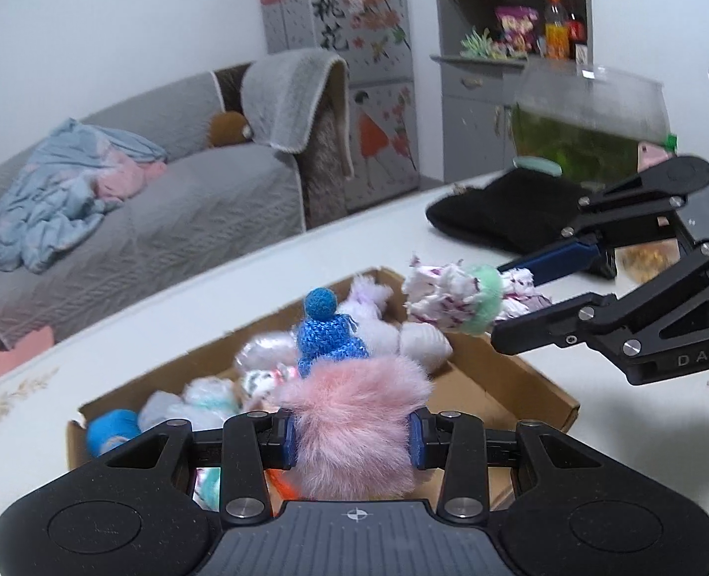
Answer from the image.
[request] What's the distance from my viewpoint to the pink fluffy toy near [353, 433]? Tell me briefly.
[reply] Around 11.3 cm.
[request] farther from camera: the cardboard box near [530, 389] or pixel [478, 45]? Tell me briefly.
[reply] It's pixel [478, 45].
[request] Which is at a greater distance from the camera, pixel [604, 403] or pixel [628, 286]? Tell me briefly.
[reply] Pixel [628, 286] is farther.
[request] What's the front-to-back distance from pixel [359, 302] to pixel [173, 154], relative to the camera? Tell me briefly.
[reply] The gap is 105.5 cm.
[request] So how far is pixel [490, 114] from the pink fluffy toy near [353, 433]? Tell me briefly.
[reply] Roughly 148.5 cm.
